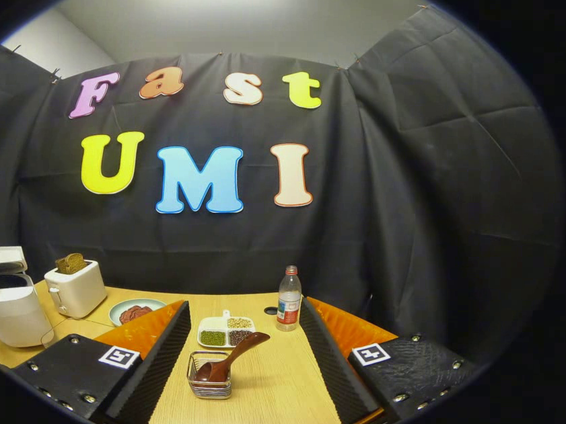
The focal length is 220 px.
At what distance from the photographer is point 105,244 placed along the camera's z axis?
68.5 centimetres

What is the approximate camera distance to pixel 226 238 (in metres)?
0.825

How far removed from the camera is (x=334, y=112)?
954 millimetres

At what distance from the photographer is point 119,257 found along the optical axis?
70.4cm

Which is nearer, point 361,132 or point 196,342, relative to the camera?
point 196,342

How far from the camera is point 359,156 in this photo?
2.921 feet

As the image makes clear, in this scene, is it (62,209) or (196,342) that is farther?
(62,209)

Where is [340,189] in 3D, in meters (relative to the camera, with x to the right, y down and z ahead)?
(0.251, -0.106, 0.904)

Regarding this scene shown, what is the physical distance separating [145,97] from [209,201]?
2.227 ft

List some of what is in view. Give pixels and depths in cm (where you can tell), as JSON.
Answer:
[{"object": "upright bottle", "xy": [289, 299], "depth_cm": 50.9}, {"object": "wooden table", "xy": [275, 384]}, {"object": "white toaster", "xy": [75, 288], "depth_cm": 36.9}, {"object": "chopstick holder", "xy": [210, 375]}, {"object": "plate", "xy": [116, 310], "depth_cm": 46.4}]

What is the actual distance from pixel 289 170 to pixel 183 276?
666 mm

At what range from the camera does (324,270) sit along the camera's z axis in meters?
0.889

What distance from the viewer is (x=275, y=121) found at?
893 millimetres

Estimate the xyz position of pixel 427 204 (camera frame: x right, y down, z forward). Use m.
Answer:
(0.502, -0.028, 0.625)

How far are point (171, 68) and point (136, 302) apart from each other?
1.226 meters

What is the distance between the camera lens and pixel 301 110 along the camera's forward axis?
3.051 ft

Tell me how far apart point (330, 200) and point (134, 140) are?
906mm
